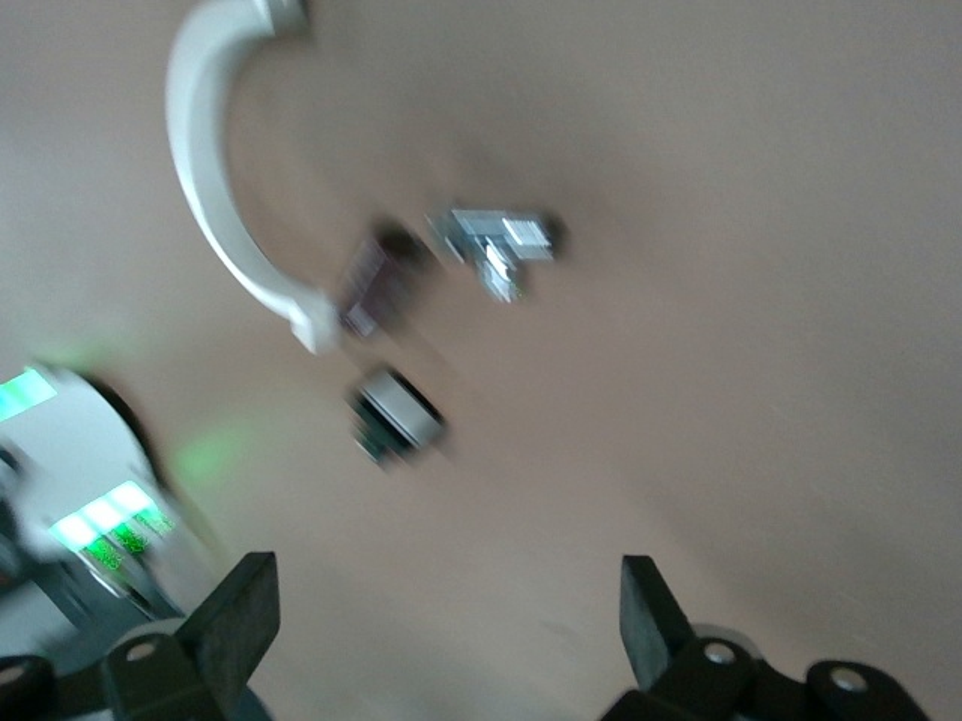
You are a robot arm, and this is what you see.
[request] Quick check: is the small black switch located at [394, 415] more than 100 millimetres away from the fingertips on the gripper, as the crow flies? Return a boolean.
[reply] true
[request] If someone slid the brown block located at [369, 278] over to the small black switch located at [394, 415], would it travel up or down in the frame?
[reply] down
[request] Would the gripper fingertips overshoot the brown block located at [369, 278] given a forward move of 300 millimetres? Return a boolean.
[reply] true
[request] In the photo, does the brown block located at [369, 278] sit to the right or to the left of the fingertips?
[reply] left
